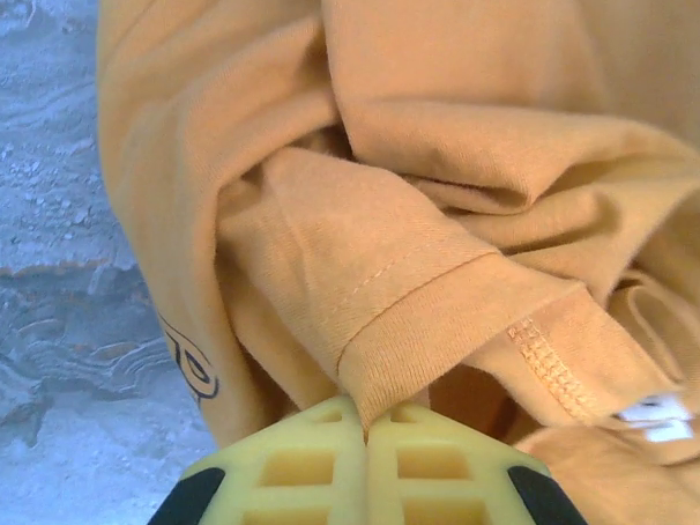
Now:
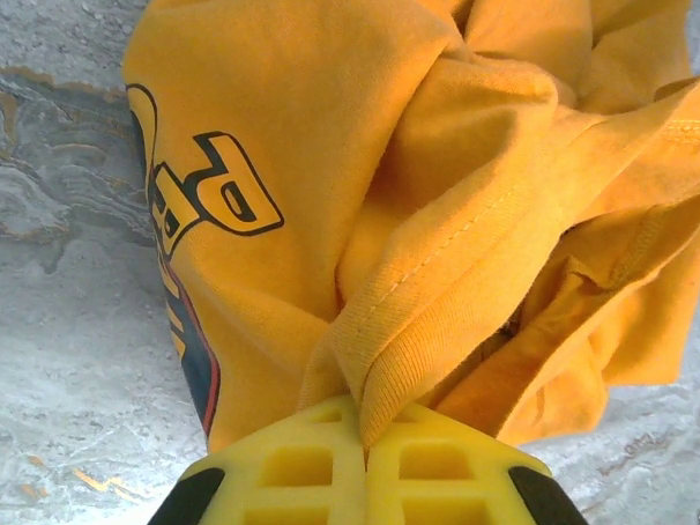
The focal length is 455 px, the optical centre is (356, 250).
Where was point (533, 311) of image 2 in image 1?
hidden
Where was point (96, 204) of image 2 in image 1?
[63, 371]
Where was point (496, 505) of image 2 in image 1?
on the gripper
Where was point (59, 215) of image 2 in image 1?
[32, 390]
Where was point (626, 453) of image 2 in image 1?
out of view
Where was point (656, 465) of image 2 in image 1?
out of view
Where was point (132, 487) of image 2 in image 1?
out of view
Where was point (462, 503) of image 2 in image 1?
on the gripper
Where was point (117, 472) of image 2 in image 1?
out of view
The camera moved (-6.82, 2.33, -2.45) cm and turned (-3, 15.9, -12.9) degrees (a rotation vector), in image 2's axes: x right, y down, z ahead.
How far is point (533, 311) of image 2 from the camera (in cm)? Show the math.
Same point in image 1: hidden, so can't triangulate
Depth ≈ 20.3 cm
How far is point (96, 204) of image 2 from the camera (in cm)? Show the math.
Same point in image 1: (63, 371)
Lens distortion: small
Without the rotation = (63, 371) rotated by (3, -15.9, 12.9) degrees = (-181, 273)
Disparity in x = -181 - 96 = -277 px
Pixels from centre = -181 - 356 = -537 px
Depth = (focal length * move right - pixels from centre * move ahead) / disparity = (455 * (-6.82) - (-537) * (-2.45)) / (-277) = (-3103.1 - 1315.65) / (-277) = -4418.75 / (-277) = 16.0 cm
